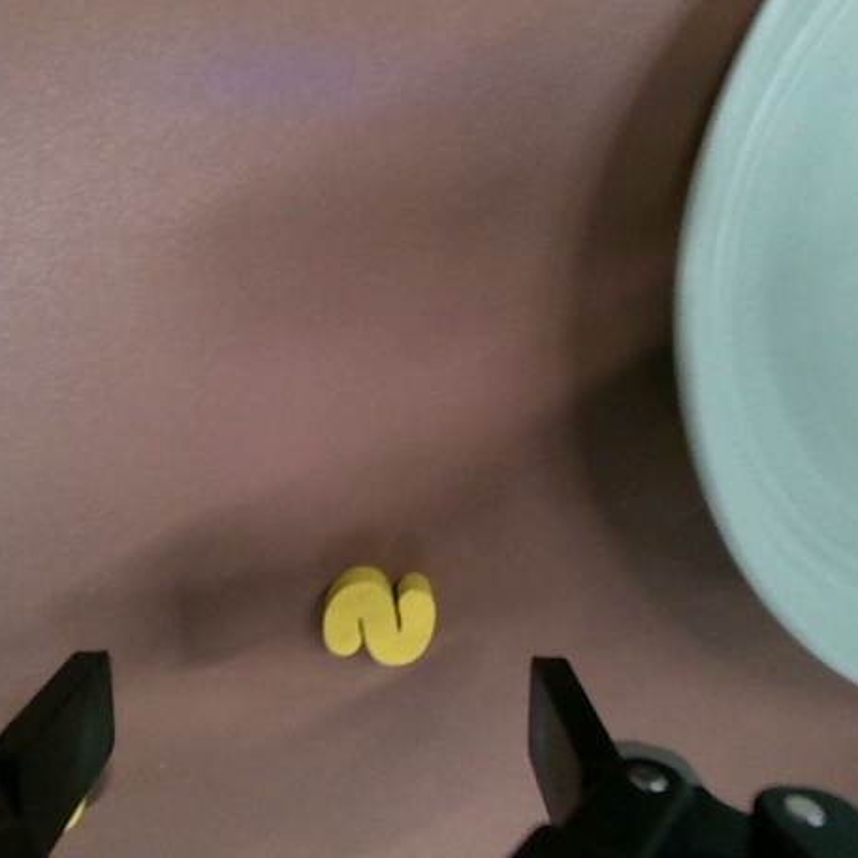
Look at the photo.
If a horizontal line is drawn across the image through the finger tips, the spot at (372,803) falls below it.
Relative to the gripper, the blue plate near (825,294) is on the right.
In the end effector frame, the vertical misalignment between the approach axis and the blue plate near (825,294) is 3in up.
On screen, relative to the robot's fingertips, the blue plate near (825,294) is higher.
